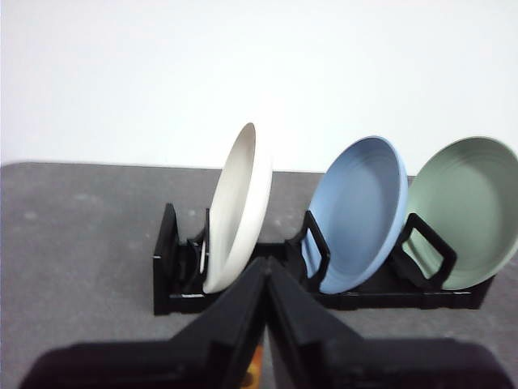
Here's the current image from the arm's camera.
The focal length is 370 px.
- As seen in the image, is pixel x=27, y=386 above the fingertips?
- No
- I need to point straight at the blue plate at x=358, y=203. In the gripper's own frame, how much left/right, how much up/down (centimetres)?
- 11.9 cm to the right, 10.4 cm down
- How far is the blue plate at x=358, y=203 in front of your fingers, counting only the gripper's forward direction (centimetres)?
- Approximately 33.3 cm
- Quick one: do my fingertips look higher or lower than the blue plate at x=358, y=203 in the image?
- Lower
